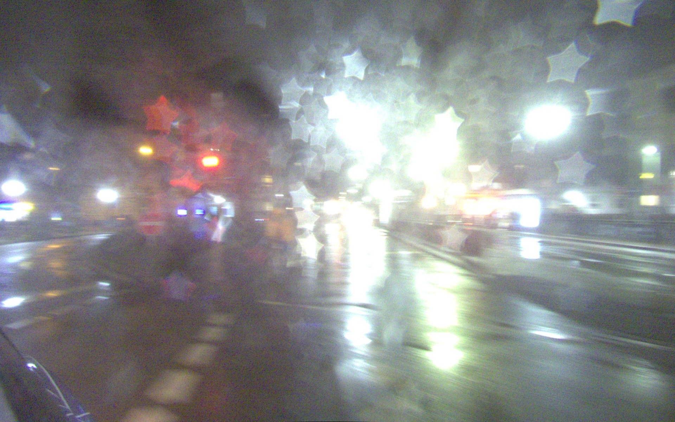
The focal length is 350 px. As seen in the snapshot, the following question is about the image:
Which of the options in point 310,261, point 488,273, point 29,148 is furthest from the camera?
point 29,148

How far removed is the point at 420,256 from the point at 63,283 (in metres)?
9.93

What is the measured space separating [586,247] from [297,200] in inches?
1800

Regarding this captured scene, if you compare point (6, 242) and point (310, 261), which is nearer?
point (310, 261)

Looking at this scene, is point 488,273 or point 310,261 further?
point 310,261

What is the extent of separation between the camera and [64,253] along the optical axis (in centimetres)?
1509

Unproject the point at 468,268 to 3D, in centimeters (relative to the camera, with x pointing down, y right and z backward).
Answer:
(142, 344, -883)

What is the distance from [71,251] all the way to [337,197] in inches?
2353

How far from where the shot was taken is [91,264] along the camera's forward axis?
10939 millimetres

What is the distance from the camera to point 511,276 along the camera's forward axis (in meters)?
7.73

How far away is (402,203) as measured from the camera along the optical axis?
26.9 metres

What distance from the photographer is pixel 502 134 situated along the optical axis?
53.3 metres

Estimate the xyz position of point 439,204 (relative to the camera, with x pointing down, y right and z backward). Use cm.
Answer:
(-96, 2087, -6851)

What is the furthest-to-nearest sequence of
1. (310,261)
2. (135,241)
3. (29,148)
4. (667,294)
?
(29,148) → (310,261) → (135,241) → (667,294)

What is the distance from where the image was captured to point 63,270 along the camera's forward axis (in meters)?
9.92

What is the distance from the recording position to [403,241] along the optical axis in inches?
675

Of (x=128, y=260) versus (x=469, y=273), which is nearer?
(x=469, y=273)

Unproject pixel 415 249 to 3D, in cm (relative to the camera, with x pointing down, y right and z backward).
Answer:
(157, 338, -1433)

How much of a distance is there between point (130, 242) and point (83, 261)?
4.65 metres

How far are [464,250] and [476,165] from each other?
53221mm

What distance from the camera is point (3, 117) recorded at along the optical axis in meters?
21.9

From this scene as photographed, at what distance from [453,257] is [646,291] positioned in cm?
487

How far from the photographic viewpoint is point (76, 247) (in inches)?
698
